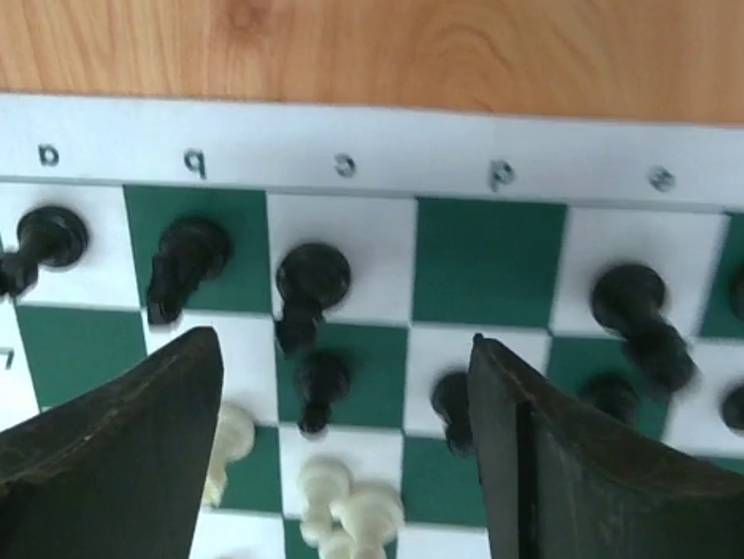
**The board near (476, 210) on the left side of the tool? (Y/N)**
N

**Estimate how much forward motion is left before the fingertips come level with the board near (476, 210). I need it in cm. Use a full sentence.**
In the pointing direction, the distance still to close between the jaws and the board near (476, 210) is 3.5 centimetres.

